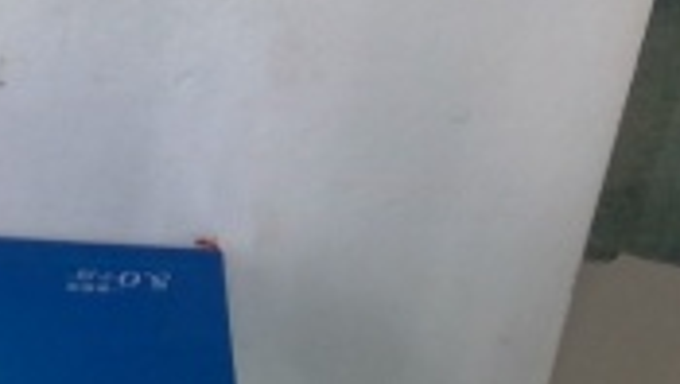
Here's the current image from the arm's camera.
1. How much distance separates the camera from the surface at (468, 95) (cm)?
30.7 centimeters, roughly.
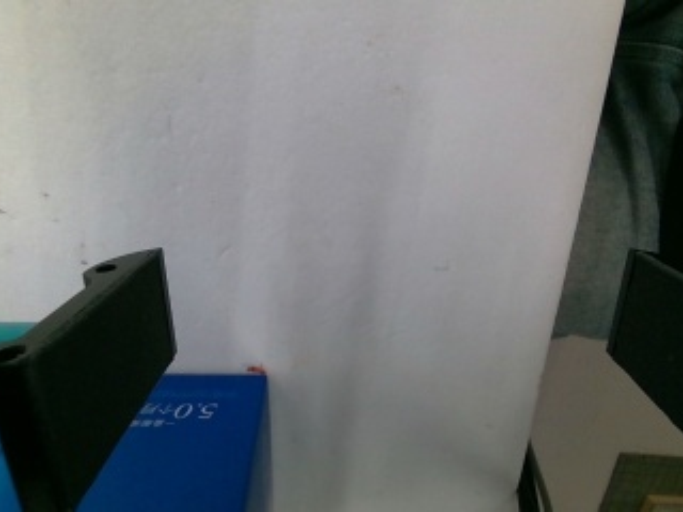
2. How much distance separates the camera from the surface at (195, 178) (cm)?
19.7 centimeters, roughly.
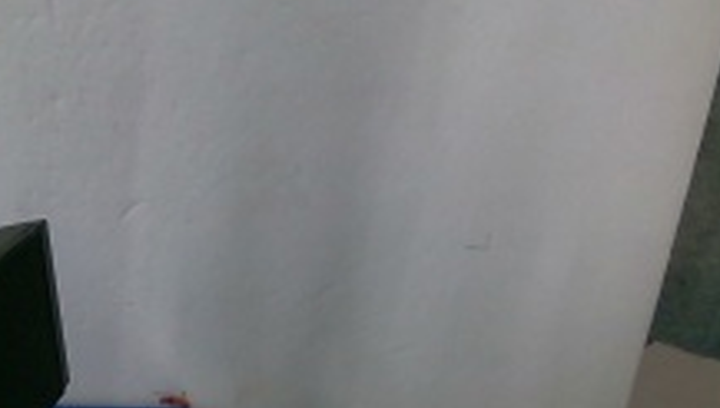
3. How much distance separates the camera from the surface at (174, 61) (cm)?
18.9 centimeters, roughly.
